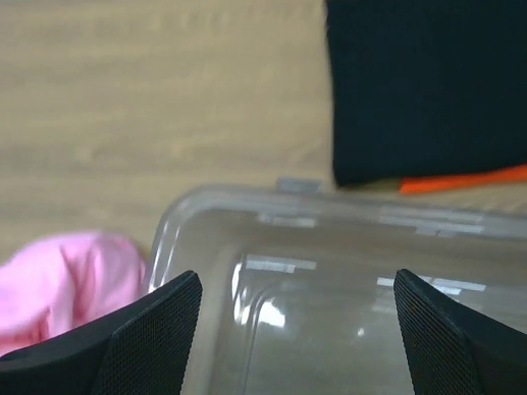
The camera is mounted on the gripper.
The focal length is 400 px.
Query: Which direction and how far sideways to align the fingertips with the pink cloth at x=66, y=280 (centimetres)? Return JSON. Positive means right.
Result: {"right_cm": -19}
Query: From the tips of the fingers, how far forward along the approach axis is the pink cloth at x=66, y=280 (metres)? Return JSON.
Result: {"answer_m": 0.09}
